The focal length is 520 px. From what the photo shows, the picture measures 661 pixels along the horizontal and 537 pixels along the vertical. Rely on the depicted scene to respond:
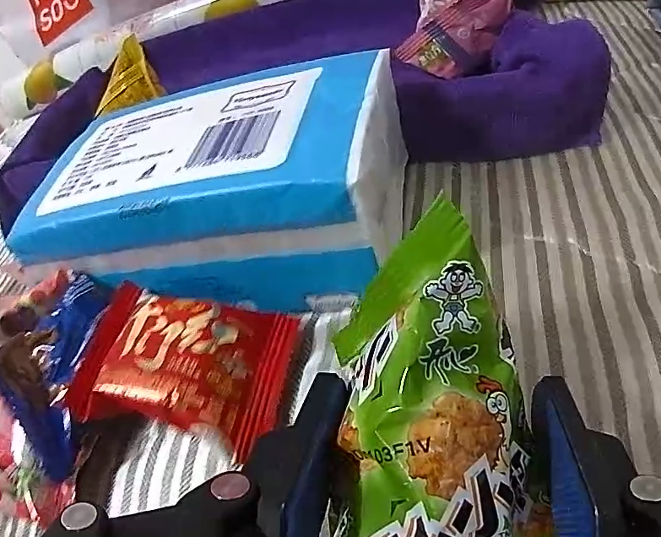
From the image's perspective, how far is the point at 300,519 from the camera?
0.08 meters

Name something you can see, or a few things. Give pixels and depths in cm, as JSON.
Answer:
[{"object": "blue tissue pack", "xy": [228, 180], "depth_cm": 15.3}, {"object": "red packet", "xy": [186, 366], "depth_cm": 15.2}, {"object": "blue packet", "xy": [42, 366], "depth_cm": 16.1}, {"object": "green snack bag", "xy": [439, 442], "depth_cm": 8.3}, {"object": "pink packet", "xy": [464, 19], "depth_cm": 23.8}]

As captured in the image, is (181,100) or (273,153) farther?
(181,100)

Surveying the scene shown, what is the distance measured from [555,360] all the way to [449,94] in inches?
4.64

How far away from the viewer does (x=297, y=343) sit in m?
0.17

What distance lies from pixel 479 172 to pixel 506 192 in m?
0.02

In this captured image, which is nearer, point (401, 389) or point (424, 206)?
point (401, 389)

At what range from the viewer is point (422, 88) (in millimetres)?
207

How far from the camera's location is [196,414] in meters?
0.14

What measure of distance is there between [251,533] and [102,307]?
5.23 inches

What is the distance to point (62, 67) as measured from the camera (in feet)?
1.52

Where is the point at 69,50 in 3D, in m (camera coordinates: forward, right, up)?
(0.461, -0.283, 0.217)

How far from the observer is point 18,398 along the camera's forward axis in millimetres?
147

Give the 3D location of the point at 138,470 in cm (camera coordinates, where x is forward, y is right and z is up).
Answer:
(15.8, -6.7, -6.7)

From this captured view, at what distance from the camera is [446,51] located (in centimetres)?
25.3

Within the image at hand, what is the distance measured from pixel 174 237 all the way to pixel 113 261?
0.111 feet

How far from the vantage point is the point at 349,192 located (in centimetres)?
14.2

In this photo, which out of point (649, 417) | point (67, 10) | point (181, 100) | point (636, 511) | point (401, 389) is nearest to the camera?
point (636, 511)
